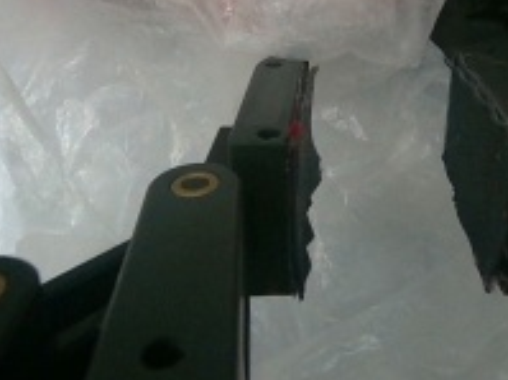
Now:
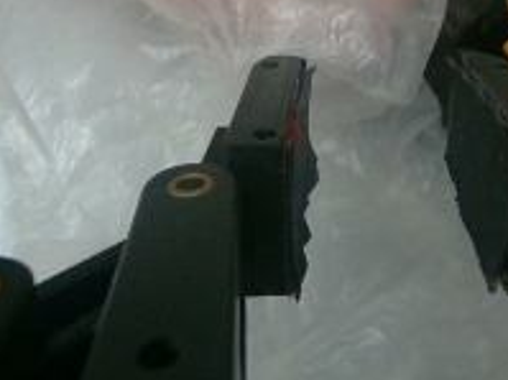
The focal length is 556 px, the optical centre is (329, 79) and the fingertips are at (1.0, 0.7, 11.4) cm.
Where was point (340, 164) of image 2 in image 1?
[342, 128]
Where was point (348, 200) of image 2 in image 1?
[351, 164]
